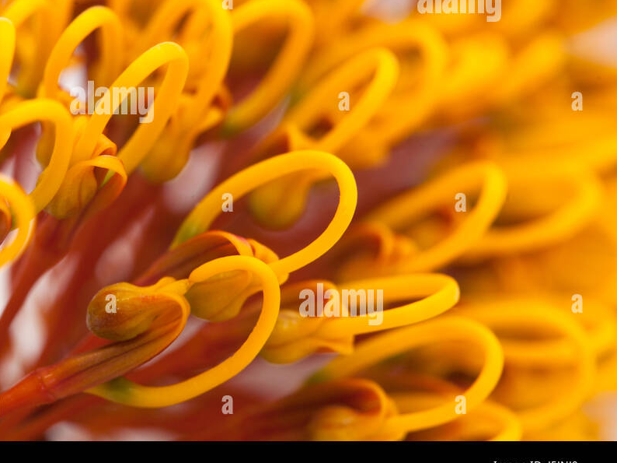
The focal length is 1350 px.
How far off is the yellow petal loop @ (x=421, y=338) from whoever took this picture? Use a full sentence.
The camera's distance to the yellow petal loop @ (x=421, y=338) comes out to 0.103 metres.
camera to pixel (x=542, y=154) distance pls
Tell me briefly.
The z-distance from the camera to pixel (x=542, y=154) is 0.122 metres.
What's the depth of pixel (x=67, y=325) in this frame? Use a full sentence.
In this image, the depth of pixel (x=67, y=325) is roughly 0.113 metres.
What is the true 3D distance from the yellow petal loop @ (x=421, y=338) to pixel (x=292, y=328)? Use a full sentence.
The vector from the yellow petal loop @ (x=421, y=338) to pixel (x=292, y=328) has a length of 0.011 metres.
